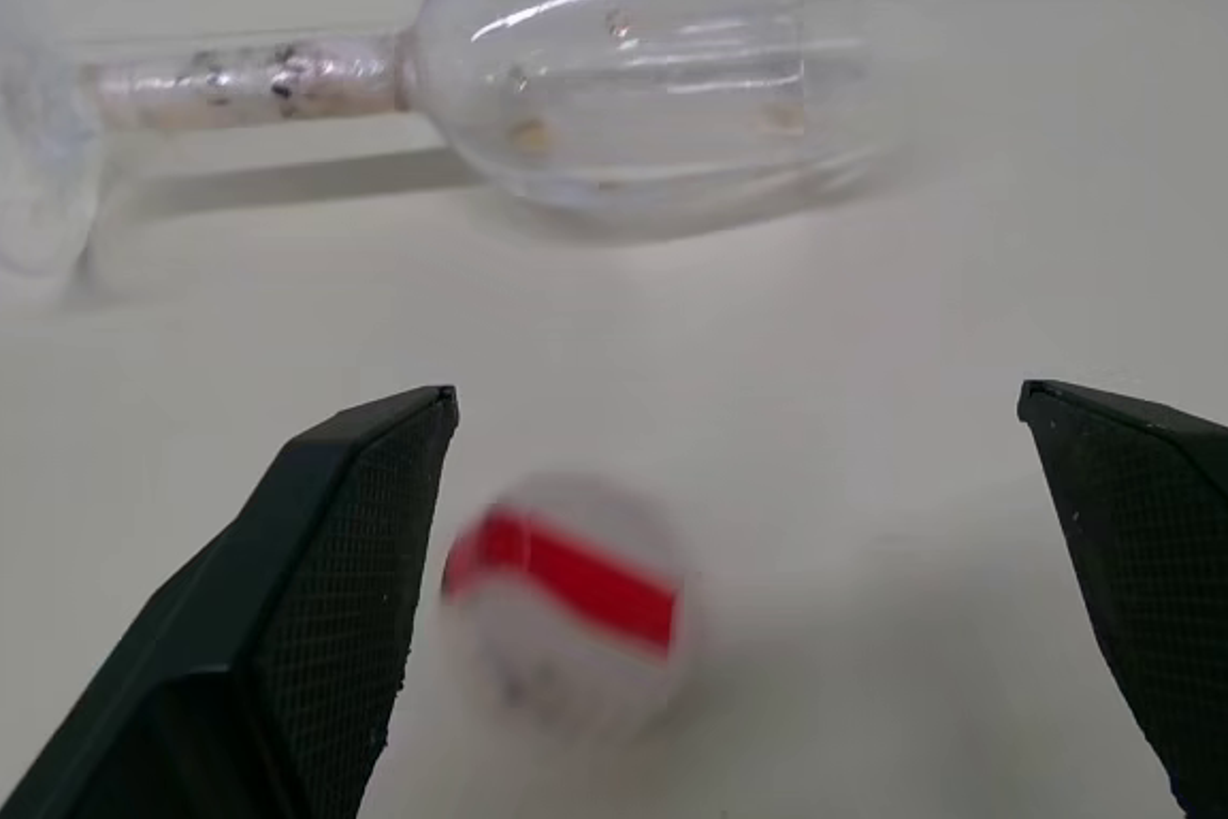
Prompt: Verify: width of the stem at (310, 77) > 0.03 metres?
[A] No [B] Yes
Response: A

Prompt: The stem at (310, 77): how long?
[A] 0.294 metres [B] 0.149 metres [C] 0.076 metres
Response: C

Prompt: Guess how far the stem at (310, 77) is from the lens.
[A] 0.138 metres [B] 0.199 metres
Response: B

